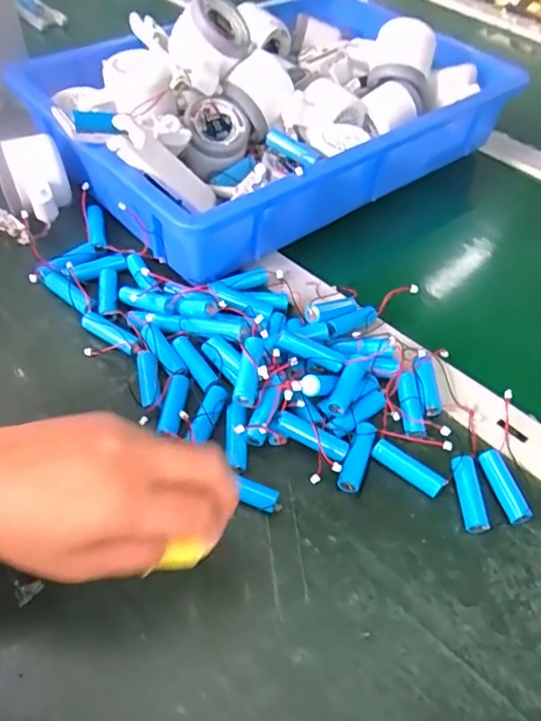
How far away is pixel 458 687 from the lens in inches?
10.98

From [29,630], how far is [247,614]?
12.0 centimetres

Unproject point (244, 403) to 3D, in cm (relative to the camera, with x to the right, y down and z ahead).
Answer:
(-1.7, 2.9, 35.8)

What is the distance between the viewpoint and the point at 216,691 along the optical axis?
0.27 metres

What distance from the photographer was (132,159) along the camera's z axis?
0.44 meters

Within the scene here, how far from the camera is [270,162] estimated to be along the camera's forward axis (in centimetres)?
49.9

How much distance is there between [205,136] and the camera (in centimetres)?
51.8

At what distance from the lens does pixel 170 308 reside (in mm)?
431

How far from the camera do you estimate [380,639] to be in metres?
0.29

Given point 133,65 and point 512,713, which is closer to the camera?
point 512,713

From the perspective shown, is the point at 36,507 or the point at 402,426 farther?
the point at 402,426

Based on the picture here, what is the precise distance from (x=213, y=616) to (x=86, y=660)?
0.07 metres

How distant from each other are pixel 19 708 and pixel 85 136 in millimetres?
392

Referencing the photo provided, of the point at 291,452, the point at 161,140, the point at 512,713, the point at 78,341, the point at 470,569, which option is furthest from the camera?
the point at 161,140

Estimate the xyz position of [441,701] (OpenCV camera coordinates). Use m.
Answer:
(0.091, 0.182, 0.273)

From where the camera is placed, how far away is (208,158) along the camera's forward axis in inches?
20.42

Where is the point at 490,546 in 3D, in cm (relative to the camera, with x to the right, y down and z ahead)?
(14.0, 11.9, 33.8)

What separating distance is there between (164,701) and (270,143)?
16.88 inches

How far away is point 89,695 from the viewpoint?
26.3cm

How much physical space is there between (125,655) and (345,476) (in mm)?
168

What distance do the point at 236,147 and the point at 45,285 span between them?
20.8 centimetres

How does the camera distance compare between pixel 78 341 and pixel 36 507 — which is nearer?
pixel 36 507

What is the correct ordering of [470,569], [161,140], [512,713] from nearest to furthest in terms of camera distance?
[512,713] → [470,569] → [161,140]
